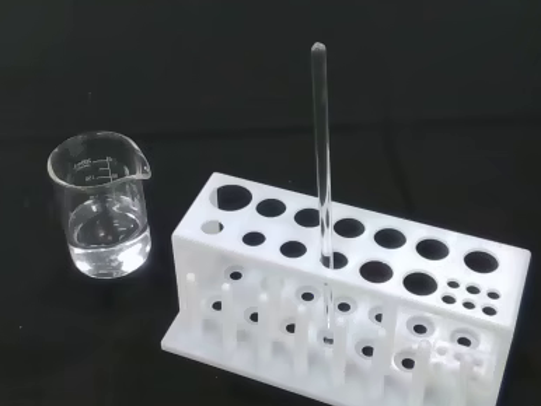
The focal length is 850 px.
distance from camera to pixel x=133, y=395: 59.2 centimetres
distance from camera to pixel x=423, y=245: 58.7 centimetres
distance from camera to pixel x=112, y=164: 66.8 centimetres
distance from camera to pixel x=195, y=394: 59.3 centimetres
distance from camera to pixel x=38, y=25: 95.2 centimetres
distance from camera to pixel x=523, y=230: 70.7 centimetres
